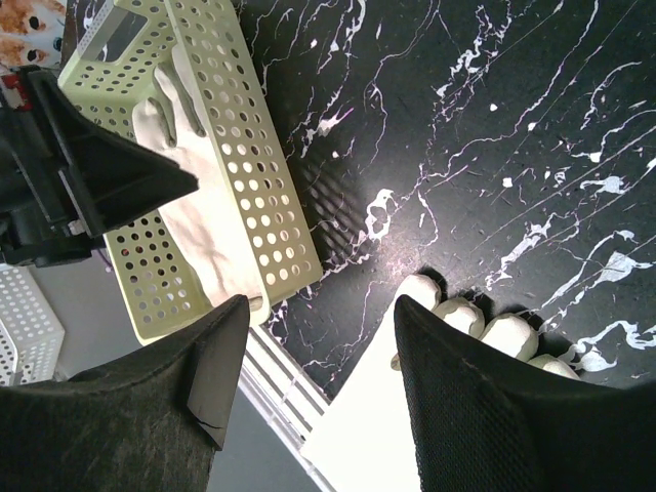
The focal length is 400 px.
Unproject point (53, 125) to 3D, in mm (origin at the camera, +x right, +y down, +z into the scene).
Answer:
(-155, -70, 224)

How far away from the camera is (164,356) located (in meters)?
0.09

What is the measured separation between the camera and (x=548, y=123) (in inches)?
9.43

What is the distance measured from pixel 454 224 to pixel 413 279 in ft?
0.16

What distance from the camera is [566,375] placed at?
24.5 centimetres

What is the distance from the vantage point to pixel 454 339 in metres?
0.10

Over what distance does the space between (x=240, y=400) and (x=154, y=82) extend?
36.5 centimetres

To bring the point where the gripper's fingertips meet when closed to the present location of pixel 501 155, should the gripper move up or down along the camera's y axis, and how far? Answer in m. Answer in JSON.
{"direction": "up", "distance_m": 0.081}

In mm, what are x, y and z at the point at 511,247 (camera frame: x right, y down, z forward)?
(121, -2, 265)

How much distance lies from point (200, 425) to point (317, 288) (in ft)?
0.92

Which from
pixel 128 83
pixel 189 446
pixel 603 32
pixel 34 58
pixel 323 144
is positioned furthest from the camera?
pixel 34 58

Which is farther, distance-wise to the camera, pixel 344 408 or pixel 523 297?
pixel 344 408

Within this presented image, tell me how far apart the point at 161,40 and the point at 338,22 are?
186mm

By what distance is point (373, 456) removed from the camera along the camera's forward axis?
0.36 meters

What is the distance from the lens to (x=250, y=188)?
0.31m

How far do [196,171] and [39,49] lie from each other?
0.42 meters

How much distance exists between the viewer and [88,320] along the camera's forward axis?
0.68 m

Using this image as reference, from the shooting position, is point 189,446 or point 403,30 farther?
point 403,30

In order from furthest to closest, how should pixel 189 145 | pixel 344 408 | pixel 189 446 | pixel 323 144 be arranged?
pixel 189 145 → pixel 344 408 → pixel 323 144 → pixel 189 446

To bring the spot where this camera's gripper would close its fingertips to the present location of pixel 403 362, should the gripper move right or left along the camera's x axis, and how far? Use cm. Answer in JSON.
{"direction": "right", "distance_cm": 2.7}

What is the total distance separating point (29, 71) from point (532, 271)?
328 millimetres

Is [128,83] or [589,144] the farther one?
[128,83]

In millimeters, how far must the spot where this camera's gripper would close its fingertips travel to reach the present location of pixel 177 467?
80

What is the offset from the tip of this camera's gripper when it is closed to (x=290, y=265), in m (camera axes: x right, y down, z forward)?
(-0.028, -0.007, 0.172)

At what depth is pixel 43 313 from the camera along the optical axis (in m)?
0.75

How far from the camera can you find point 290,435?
1.414 feet

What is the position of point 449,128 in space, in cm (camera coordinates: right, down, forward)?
(8.3, -8.3, 27.4)
